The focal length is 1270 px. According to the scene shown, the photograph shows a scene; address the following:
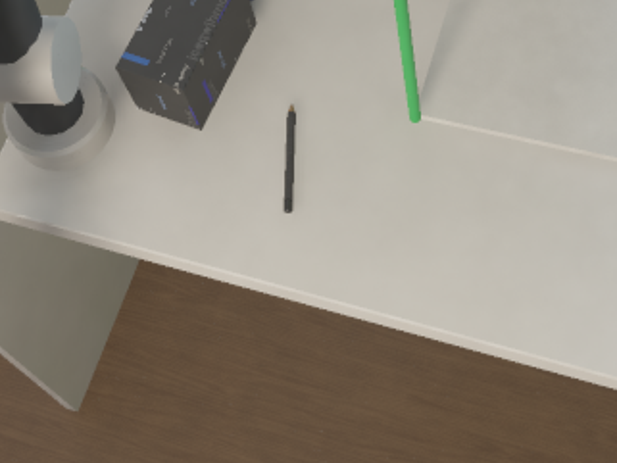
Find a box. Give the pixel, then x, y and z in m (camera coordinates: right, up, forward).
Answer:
(187, 43), at (-0.104, 0.163, 1.095)

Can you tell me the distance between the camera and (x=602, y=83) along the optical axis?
110.5cm

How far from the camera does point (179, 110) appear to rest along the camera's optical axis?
1125mm

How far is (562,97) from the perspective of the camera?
43.50 inches

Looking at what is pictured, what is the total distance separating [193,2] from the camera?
111.0cm

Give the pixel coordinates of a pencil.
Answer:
(289,160)

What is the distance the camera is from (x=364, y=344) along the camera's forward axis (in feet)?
6.666

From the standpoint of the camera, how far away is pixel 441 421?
1.969m

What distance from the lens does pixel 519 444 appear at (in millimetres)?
1939

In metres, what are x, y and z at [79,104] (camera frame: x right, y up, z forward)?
(-0.202, 0.112, 1.124)

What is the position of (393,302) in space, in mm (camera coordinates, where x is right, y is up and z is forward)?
(71, -59, 1063)

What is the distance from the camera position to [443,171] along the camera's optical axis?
110.2 cm
